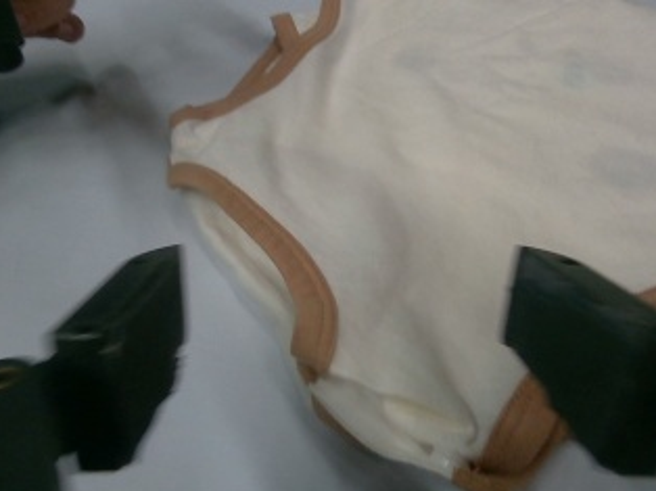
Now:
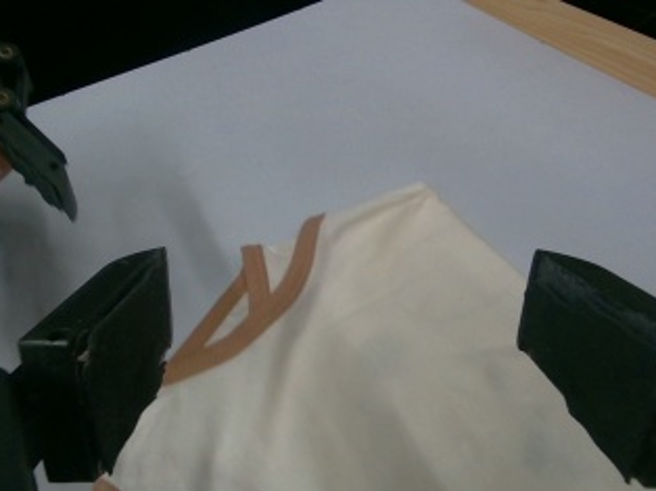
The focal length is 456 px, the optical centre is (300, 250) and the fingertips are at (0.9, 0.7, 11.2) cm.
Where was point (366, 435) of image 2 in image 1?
[413, 101]
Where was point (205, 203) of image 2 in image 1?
[231, 3]
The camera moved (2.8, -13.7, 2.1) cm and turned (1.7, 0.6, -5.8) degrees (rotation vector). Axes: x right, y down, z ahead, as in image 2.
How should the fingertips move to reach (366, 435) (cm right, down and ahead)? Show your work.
Match in image 1: (413, 101)
Lens distortion: small
Corrected for the turn = (413, 101) rotated by (-1.7, -0.6, 5.8) degrees = (421, 128)
Disparity in y = 128 − 435 = -307 px
Pixels from centre = 128 − 250 = -122 px
Depth = (focal length × move down − pixels from centre × move ahead) / disparity = (456 × (-13.7) − (-122) × 2.1) / (-307) = (-6247.2 − (-256.2)) / (-307) = -5991 / (-307) = 19.5 cm
Right of the camera = (x − centre x) × depth / focal length = (366 − 300) × 19.5 / 456 = 2.8 cm
Down from the camera = (y − centre y) × depth / focal length = (435 − 250) × 19.5 / 456 = 7.9 cm
From the fingertips = (right, down, depth) − fingertips = (2.8, 7.9, 19.5) − (0.9, 0.7, 11.2) = (1.9, 7.2, 8.3) cm
Is that point where the fingertips would close? no
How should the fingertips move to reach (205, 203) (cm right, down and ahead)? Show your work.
Match in image 1: (231, 3)
Lens distortion: small
Corrected for the turn = (231, 3) rotated by (-1.7, -0.6, 5.8) degrees = (252, 14)
Disparity in y = 14 − 203 = -189 px
Pixels from centre = 14 − 250 = -236 px
Depth = (focal length × move down − pixels from centre × move ahead) / disparity = (456 × (-13.7) − (-236) × 2.1) / (-189) = (-6247.2 − (-495.6)) / (-189) = -5751.6 / (-189) = 30.4 cm
Right of the camera = (x − centre x) × depth / focal length = (205 − 300) × 30.4 / 456 = -6.3 cm
Down from the camera = (y − centre y) × depth / focal length = (203 − 250) × 30.4 / 456 = -3.1 cm
From the fingertips = (right, down, depth) − fingertips = (-6.3, -3.1, 30.4) − (0.9, 0.7, 11.2) = (-7.2, -3.8, 19.2) cm
Is that point where the fingertips would close? no
